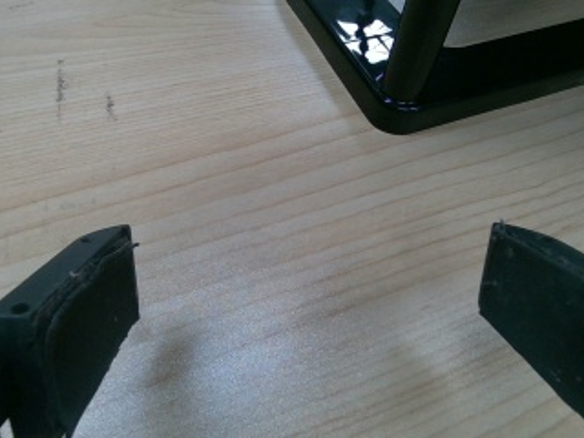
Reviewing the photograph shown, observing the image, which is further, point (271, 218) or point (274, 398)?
point (271, 218)

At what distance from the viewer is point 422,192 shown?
0.15 meters

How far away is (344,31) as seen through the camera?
6.98 inches

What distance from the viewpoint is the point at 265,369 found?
113 millimetres

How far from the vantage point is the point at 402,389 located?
0.369 feet

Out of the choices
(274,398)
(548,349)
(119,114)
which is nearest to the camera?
(548,349)

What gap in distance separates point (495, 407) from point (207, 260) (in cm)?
9.4

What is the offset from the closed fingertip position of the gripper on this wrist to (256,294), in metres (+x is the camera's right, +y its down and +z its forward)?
(-0.013, 0.016, 0.011)

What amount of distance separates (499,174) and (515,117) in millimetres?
34

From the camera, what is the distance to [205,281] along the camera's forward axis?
0.13 m

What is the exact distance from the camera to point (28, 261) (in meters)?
0.12

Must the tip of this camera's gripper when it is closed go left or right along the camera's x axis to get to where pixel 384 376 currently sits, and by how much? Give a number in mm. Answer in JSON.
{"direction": "right", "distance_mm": 24}

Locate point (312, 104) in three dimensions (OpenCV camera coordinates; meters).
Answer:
(0.009, -0.049, 0.171)

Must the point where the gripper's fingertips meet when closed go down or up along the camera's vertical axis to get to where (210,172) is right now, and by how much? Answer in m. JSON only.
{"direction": "up", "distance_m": 0.025}

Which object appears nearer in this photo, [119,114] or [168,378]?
[168,378]

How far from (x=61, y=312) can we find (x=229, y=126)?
0.12 metres

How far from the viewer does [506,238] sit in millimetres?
86

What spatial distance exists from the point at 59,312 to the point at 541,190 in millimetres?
161

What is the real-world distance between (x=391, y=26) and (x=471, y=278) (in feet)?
0.38

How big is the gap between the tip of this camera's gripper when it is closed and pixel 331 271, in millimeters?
22

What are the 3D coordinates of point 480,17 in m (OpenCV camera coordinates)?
(0.096, -0.104, 0.209)

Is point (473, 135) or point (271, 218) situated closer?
point (271, 218)

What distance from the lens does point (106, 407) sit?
104 millimetres

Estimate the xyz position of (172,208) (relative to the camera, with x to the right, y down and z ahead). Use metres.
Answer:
(-0.043, -0.004, 0.139)

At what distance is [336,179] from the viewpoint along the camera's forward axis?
0.15 meters

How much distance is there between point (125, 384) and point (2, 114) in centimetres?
13.0

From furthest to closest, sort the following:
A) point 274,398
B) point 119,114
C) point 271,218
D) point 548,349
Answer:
point 119,114 > point 271,218 > point 274,398 > point 548,349
